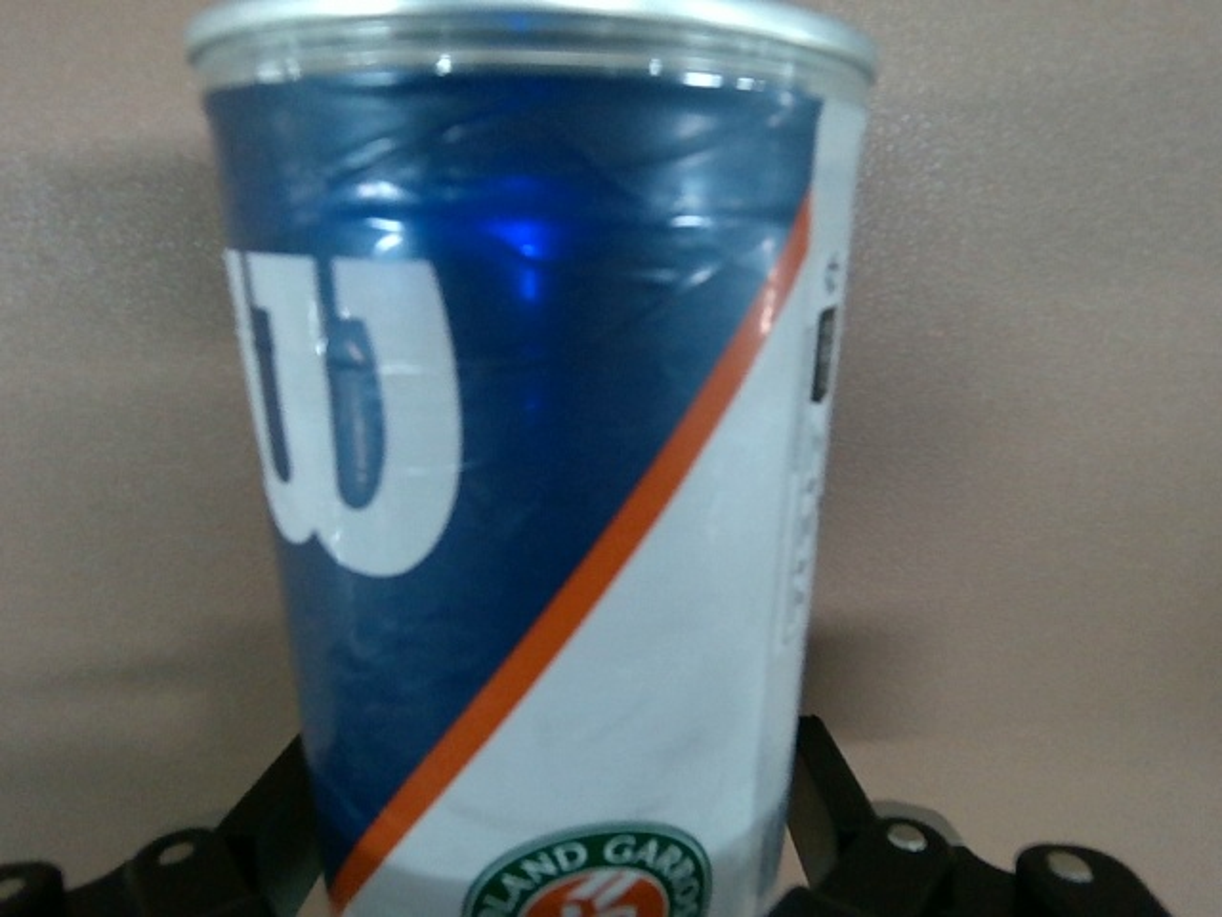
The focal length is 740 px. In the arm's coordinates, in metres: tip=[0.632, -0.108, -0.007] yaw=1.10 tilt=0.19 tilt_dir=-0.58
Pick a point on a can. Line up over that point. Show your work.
Can: at (554, 440)
Where the gripper would land: (566, 730)
Gap right in the image ≈ 0.006 m
Gap up in the image ≈ 0.086 m
Image right, in the arm's axes = (cos(yaw), sin(yaw)) = (cos(1.10), sin(1.10)) = (0.454, 0.891)
Image up, in the arm's axes = (-sin(yaw), cos(yaw)) = (-0.891, 0.454)
Move = gap right × image right + gap up × image up = 0.006 × (0.454, 0.891) + 0.086 × (-0.891, 0.454) = (-0.074, 0.044) m
Goal = tip + move = (0.632, -0.108) + (-0.074, 0.044) = (0.558, -0.064) m
Distance to move = √((-0.074)² + 0.044²) = 0.086 m
Lined up already (within 0.02 m)? 0.086 ≥ 0.02, so no
